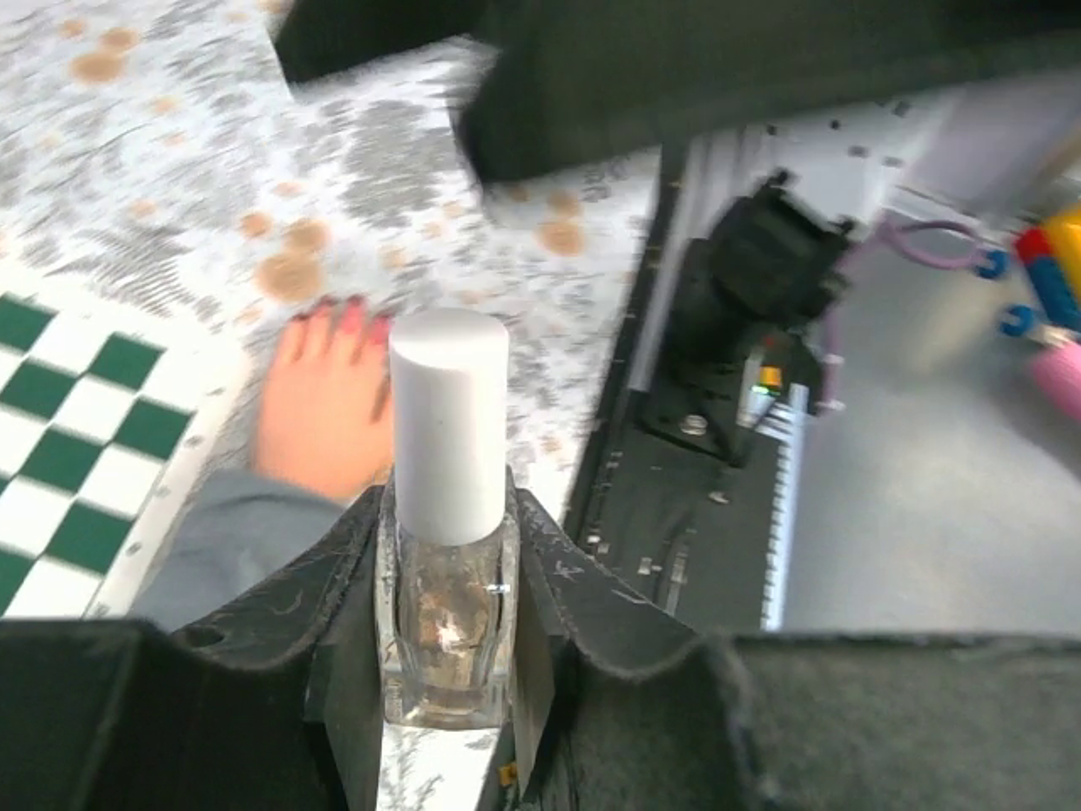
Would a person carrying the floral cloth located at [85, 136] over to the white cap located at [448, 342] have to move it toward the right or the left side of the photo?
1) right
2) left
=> 1) right
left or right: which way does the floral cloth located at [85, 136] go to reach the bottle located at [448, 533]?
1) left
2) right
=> 2) right
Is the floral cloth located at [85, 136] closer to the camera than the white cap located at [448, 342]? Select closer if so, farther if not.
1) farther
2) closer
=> 1) farther
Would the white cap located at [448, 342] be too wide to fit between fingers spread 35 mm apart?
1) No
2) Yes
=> 1) No
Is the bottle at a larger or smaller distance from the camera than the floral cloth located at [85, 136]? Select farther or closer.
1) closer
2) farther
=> 1) closer
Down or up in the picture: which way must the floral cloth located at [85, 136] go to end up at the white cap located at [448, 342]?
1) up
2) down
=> 2) down
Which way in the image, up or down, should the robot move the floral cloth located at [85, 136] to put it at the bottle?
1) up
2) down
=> 2) down
